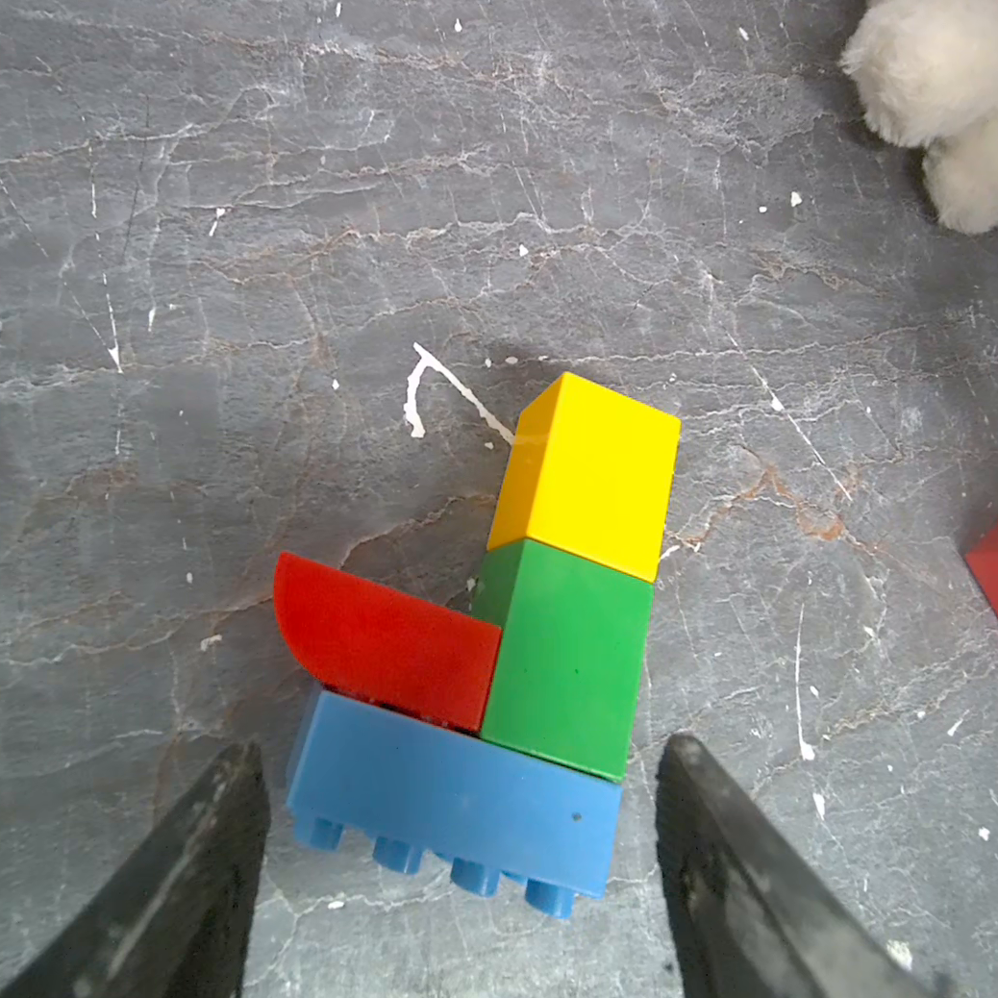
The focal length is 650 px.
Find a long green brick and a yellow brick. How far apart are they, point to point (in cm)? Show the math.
Long green brick: at (568, 608), depth: about 13.8 cm
Yellow brick: at (587, 480), depth: about 14.7 cm
Difference in the image plane: about 2.6 cm
Depth difference = 14.7 - 13.8 = 0.9 cm
Total distance = sqrt(difference in the image plane^2 + depth difference^2) = sqrt(2.6^2 + 0.9^2) = 2.8 cm
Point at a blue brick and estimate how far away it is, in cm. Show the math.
Pixel: (427, 788)
Edge pixels: (291, 760), (611, 859)
Size in the image = sqrt((611 - 291)^2 + (859 - 760)^2) = 335 px
Physical size: about 6.5 cm
Depth = focal length * physical size / size in the image = 650 * 6.5 / 335 = 12.6 cm
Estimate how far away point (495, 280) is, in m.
0.192
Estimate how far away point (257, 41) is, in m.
0.194
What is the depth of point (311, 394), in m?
0.168
